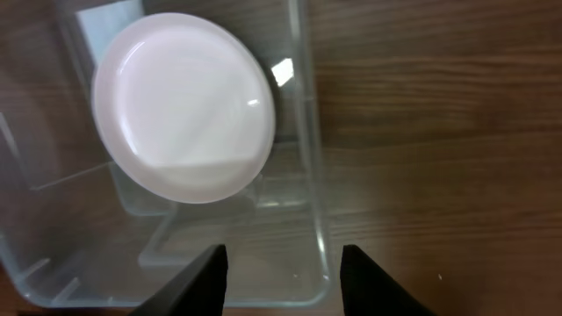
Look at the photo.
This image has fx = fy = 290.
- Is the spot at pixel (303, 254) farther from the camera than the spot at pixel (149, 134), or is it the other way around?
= spot at pixel (303, 254)
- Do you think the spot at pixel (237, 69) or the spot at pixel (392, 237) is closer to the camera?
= spot at pixel (237, 69)
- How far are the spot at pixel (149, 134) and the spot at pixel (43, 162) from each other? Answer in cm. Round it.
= 18
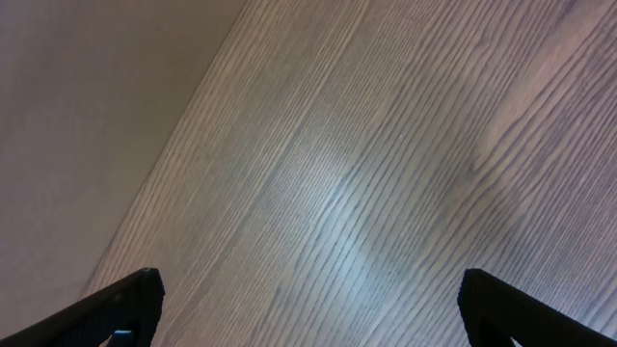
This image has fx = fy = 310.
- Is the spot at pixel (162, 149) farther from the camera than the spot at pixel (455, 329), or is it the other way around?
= spot at pixel (162, 149)
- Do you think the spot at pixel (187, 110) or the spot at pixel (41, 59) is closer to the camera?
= spot at pixel (41, 59)
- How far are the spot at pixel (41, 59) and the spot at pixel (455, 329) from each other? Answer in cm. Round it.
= 49
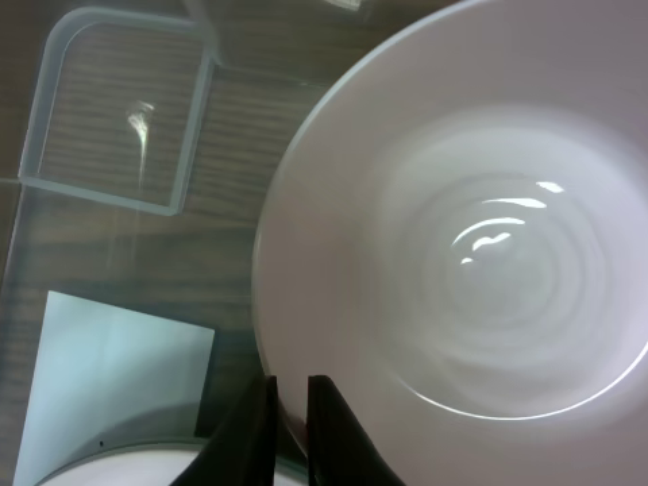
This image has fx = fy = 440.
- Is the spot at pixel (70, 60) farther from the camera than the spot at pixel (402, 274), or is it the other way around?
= spot at pixel (70, 60)
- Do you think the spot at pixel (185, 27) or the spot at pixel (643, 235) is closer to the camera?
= spot at pixel (643, 235)
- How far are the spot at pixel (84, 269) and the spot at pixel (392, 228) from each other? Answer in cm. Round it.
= 13
